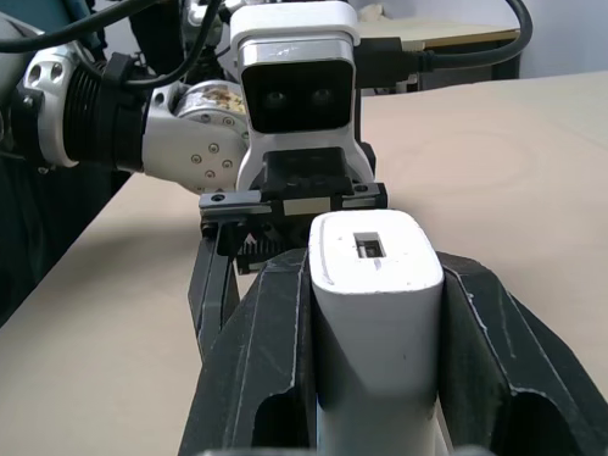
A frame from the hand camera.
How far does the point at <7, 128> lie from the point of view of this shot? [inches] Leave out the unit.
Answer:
10.5
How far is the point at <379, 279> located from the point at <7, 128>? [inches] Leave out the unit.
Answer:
10.4
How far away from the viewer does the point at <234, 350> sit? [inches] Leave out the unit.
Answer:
2.5
